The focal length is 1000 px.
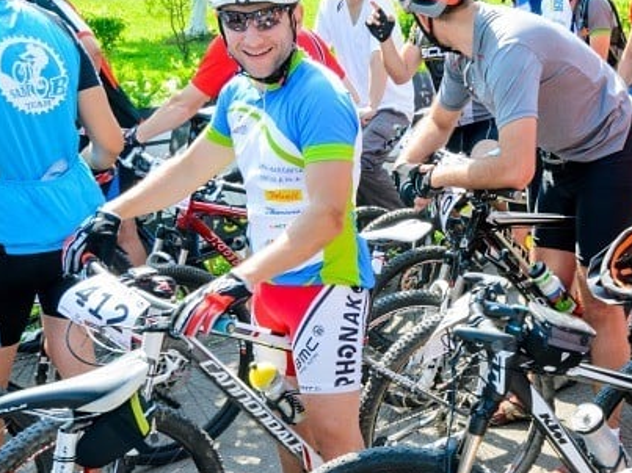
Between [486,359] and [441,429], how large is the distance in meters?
1.44

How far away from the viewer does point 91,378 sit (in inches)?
106

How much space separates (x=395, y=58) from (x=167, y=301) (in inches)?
187

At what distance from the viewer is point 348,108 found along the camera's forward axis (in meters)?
3.46

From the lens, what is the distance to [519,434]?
475 centimetres

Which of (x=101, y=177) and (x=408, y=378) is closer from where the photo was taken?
(x=408, y=378)

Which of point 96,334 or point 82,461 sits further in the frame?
point 96,334

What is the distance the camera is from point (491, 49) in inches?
169

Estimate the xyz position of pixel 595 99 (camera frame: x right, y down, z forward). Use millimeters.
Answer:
(1275, -628, 4508)

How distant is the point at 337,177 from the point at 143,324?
0.79 meters

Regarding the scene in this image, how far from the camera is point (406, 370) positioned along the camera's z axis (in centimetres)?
430

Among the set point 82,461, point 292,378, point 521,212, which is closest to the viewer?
point 82,461

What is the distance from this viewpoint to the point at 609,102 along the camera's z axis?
180 inches

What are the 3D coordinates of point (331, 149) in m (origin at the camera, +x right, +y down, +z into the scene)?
(0.06, -0.29, 3.38)

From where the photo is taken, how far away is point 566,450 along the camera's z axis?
139 inches

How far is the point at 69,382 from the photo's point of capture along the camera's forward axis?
105 inches

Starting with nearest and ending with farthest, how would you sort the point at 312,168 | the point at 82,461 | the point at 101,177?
the point at 82,461 → the point at 312,168 → the point at 101,177

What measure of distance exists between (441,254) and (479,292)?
2.31 m

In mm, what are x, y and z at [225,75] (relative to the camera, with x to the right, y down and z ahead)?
(-534, -965, 6320)

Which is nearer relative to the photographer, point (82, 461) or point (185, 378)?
point (82, 461)

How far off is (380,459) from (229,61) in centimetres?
387

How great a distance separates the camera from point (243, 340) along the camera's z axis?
12.9 feet

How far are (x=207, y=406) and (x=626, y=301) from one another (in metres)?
2.30
